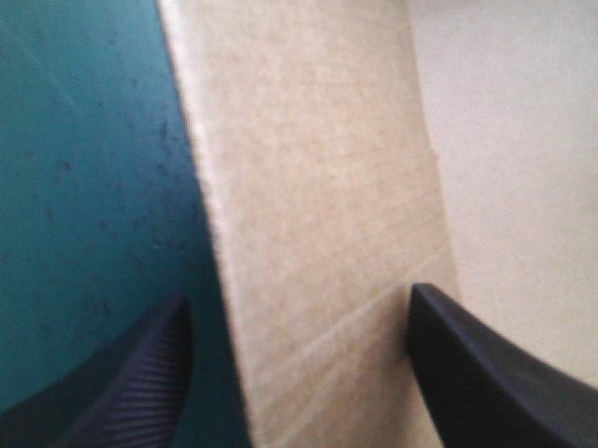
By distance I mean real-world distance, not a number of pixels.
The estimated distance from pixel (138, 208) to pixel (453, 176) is 132 mm.
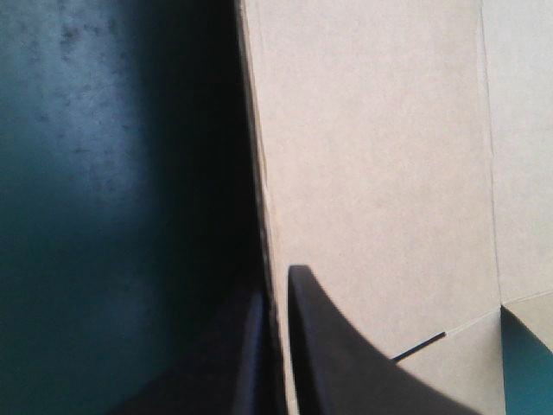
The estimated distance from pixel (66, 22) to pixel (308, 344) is 171 mm.
